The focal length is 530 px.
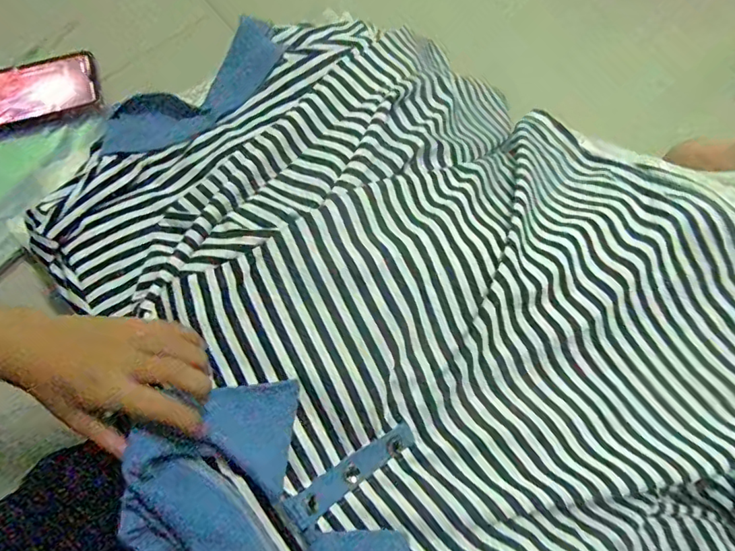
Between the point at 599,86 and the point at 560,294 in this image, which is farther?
the point at 599,86

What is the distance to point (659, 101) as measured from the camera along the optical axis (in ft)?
2.857

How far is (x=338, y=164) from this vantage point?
450 mm

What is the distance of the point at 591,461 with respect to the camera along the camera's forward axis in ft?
1.357

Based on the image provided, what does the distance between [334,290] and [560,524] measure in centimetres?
24.1

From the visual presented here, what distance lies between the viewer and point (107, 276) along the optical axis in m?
0.455

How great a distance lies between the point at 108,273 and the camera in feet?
1.497

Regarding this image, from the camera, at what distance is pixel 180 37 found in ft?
3.636

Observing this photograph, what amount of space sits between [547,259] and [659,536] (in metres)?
0.265

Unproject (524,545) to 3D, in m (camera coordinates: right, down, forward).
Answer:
(0.114, 0.196, 0.390)

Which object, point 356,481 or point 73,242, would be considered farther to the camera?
point 73,242

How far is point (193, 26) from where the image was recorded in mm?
1106

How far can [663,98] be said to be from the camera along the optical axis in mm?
865

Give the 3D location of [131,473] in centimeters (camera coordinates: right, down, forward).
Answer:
(-15.0, 12.6, 32.6)

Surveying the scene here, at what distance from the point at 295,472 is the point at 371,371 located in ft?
0.291

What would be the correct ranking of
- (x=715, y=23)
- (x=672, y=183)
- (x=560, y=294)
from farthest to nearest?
1. (x=715, y=23)
2. (x=672, y=183)
3. (x=560, y=294)

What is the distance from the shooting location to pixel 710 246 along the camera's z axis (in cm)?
46.8

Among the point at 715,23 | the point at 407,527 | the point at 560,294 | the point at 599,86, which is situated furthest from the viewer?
the point at 599,86

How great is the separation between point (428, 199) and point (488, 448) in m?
0.202

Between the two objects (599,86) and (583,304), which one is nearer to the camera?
(583,304)

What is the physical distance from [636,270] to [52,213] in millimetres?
508

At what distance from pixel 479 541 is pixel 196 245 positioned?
1.008ft

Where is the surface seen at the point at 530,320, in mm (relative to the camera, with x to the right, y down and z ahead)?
(127, 35, 420)
